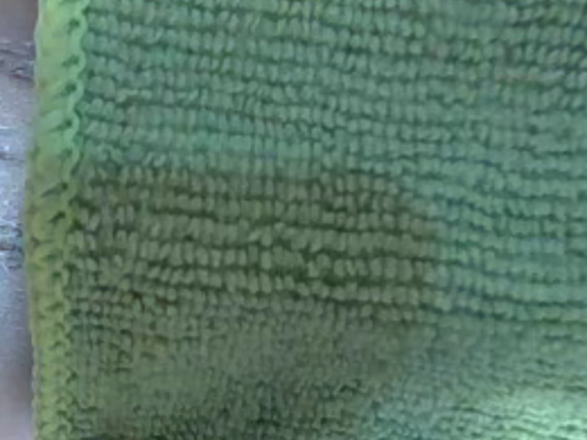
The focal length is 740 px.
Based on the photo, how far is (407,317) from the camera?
3.15 inches

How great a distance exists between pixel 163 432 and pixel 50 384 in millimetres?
14

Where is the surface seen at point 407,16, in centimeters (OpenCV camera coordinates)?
(1.0, -1.8, 7.2)

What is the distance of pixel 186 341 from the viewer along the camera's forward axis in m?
0.079

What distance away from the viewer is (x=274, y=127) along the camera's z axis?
74 millimetres

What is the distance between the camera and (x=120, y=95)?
72 millimetres

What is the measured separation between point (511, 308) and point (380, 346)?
1.3cm

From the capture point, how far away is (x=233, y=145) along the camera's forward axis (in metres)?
0.074

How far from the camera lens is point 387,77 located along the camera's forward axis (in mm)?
73

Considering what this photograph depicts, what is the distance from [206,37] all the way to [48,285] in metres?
0.031

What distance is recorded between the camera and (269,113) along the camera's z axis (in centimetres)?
7.3

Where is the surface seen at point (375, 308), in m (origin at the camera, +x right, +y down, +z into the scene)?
(0.008, 0.009, 0.080)

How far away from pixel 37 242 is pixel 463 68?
0.150ft

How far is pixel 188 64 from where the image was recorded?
7.1 cm
